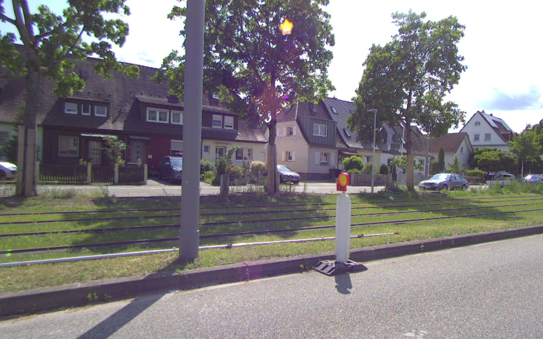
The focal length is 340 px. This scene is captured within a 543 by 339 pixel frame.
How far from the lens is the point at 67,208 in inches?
414

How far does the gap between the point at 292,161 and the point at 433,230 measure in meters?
28.8

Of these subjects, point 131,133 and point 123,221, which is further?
point 131,133

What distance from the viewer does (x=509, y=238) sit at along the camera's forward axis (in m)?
8.67

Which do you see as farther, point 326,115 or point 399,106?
point 326,115

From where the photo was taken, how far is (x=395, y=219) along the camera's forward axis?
10.7 metres

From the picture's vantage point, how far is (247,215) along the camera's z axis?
33.6 ft

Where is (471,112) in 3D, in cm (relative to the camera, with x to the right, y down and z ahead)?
(3835, -1046, 6595)

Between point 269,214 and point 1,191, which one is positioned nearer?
point 269,214

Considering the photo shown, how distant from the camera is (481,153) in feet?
172

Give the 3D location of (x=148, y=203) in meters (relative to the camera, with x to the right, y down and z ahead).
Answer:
(-4.35, 1.16, 12.16)

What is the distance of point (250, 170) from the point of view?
26.9 m

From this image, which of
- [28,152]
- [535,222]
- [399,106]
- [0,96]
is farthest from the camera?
[0,96]

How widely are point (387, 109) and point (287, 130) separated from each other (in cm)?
1809

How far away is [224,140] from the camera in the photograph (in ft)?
99.7

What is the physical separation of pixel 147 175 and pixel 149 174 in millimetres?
548

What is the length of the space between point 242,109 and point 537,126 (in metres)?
47.5

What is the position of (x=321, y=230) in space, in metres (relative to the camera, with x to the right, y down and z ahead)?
(1.24, 1.45, 8.43)

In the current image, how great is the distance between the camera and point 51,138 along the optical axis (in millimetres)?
23709

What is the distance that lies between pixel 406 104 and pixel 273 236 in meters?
18.5

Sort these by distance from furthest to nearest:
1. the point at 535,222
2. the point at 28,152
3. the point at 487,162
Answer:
the point at 487,162, the point at 28,152, the point at 535,222

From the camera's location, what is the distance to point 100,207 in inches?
427

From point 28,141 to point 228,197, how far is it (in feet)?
23.7
